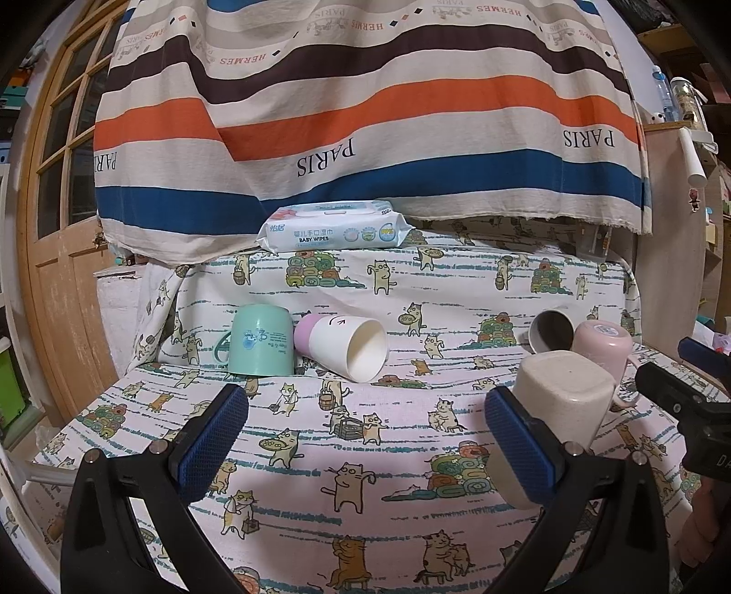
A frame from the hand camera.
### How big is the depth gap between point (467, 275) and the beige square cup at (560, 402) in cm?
By about 27.6 cm.

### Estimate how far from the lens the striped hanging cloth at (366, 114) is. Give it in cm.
Roughly 38.7 cm from the viewpoint.

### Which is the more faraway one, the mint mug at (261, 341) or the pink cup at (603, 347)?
I'd go with the mint mug.

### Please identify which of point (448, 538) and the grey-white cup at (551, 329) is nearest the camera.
I'd say point (448, 538).

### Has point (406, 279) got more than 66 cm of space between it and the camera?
no

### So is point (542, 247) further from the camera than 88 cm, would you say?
no

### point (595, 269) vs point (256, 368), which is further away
Point (595, 269) is further away.

